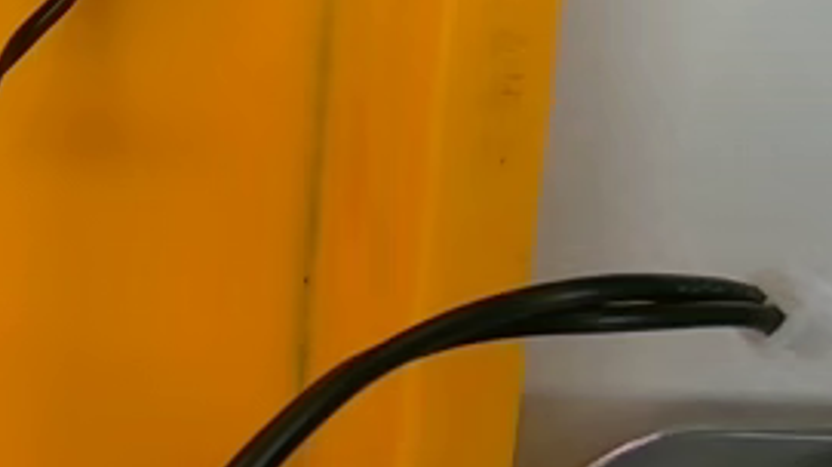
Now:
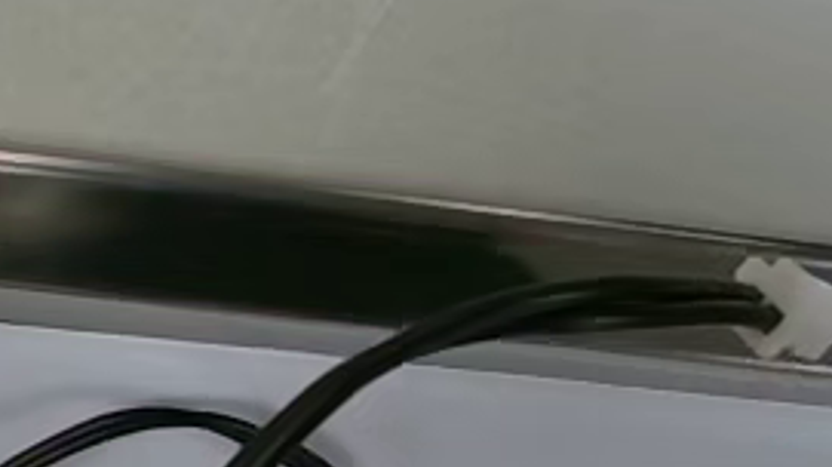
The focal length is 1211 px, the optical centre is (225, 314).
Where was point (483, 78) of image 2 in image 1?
out of view
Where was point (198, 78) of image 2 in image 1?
out of view
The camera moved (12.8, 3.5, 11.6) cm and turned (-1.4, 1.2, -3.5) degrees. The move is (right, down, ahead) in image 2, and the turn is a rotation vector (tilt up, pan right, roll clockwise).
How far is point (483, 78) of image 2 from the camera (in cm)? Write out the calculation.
Same point in image 1: out of view, so can't triangulate
Estimated depth ≈ 13.0 cm
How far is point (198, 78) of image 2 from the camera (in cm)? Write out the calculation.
Same point in image 1: out of view, so can't triangulate
Estimated depth ≈ 12.7 cm
